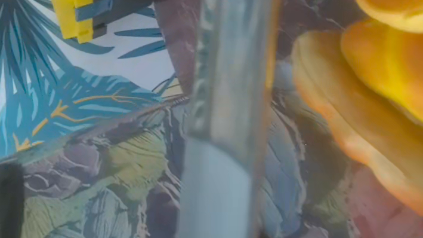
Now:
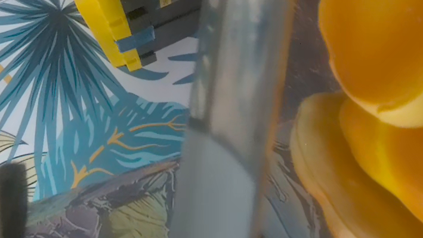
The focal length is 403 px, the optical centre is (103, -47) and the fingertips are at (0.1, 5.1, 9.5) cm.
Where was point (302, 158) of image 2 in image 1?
[309, 78]
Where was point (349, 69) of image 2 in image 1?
out of view
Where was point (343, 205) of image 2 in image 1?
[350, 113]
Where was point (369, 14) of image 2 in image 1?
out of view
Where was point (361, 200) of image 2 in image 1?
[365, 107]
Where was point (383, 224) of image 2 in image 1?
[386, 125]
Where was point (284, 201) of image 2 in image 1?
[273, 131]
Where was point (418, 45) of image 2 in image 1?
out of view
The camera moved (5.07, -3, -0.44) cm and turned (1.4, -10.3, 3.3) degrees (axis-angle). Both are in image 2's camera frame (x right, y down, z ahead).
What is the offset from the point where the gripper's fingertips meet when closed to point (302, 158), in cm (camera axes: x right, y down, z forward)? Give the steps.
Match in image 1: (309, 78)
Lens distortion: small
With the camera's turn undone = (309, 78) rotated by (-1.4, 10.3, -3.3) degrees = (422, 89)
Shift in x = 422 - 302 = 120 px
Pixels from centre = 422 - 103 = 319 px
Depth = (focal length * move right - pixels from centre * move ahead) / shift = (403 * 5.07 - 319 * (-0.44)) / 120 = (2043.21 - (-140.36)) / 120 = 2183.57 / 120 = 18.2 cm
Right of the camera ≈ 9.0 cm
Down from the camera ≈ 8.6 cm
From the fingertips = (right, down, depth) - fingertips = (9.0, 8.6, 18.2) - (0.1, 5.1, 9.5) = (8.9, 3.5, 8.7) cm
Would closing now pinch that exact spot? no
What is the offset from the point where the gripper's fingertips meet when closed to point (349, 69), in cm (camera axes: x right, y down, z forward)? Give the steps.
Match in image 1: out of view, so can't triangulate
Depth by eye ≈ 14.7 cm
Right of the camera ≈ 9.0 cm
Down from the camera ≈ 3.9 cm
From the fingertips = (right, down, depth) - fingertips = (9.0, 3.9, 14.7) - (0.1, 5.1, 9.5) = (8.9, -1.2, 5.2) cm
Would closing now pinch that exact spot? no
